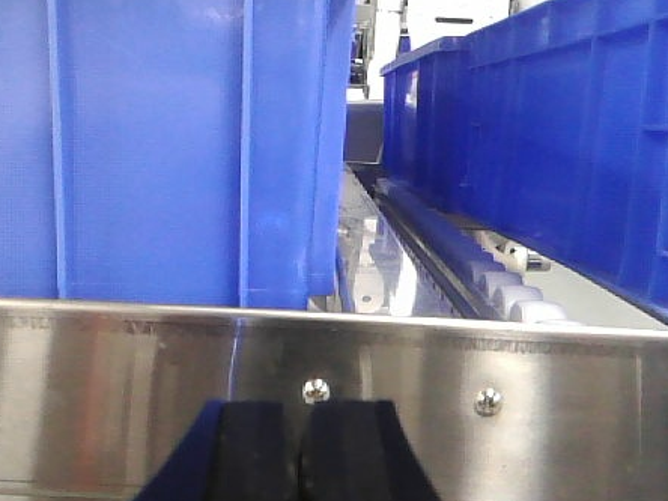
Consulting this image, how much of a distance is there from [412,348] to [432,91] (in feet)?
1.854

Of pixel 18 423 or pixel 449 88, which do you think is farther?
pixel 449 88

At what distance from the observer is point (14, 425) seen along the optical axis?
257mm

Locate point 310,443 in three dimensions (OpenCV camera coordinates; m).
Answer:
(-0.003, 0.026, 0.099)

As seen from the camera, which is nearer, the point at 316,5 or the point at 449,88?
the point at 316,5

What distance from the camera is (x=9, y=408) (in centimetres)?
25.7

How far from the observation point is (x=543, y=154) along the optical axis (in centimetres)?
49.0

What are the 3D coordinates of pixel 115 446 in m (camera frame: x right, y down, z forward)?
(-0.077, 0.069, 0.259)

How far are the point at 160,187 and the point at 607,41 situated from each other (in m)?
0.254

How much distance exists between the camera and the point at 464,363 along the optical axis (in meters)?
0.257

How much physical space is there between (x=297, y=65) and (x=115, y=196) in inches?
3.23

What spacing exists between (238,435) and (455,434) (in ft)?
0.570

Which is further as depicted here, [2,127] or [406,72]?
[406,72]

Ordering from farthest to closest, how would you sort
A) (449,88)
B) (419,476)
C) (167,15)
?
(449,88) > (167,15) > (419,476)

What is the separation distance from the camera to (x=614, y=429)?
0.262 m

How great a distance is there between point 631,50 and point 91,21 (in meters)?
0.258

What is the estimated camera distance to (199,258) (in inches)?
10.83

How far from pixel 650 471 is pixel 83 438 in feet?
0.643

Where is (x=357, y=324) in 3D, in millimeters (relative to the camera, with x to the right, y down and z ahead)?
(8, 26, 259)

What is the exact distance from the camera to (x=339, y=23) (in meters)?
0.280

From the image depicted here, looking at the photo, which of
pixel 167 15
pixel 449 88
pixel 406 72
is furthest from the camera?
pixel 406 72

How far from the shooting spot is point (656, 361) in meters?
0.261

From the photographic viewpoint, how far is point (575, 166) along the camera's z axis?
1.456 ft
